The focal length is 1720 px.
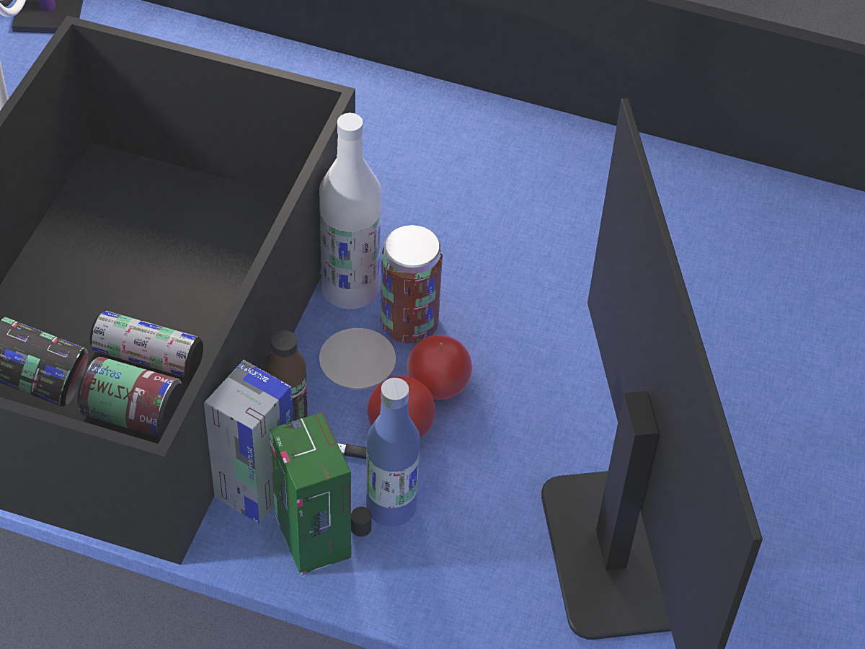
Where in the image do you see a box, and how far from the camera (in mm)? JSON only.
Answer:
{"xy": [246, 438], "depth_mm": 1896}

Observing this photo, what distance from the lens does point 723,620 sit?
1.60 m

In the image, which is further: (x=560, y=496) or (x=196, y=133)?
(x=196, y=133)

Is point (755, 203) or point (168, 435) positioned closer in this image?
point (168, 435)

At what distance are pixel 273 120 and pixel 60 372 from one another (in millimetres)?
472

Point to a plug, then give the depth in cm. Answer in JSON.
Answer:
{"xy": [353, 451], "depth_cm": 208.5}

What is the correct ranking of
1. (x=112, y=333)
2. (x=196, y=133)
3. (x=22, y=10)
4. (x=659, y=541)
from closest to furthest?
(x=659, y=541), (x=112, y=333), (x=196, y=133), (x=22, y=10)

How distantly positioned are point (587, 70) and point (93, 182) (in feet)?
2.31

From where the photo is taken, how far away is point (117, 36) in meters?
2.23

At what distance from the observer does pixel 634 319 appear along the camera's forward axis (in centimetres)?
185.1

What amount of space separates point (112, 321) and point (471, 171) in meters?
0.56

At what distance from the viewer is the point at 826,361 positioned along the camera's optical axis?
2209 millimetres

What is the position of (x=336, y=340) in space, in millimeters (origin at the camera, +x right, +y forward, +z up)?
(-122, 2197, -20)

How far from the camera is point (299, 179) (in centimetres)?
207.6

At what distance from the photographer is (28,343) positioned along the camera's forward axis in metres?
2.00

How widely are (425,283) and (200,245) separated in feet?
1.17

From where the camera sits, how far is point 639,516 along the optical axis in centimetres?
203.8

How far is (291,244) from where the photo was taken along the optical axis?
2082 millimetres

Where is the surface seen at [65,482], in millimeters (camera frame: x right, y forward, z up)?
(-412, 1925, -177)
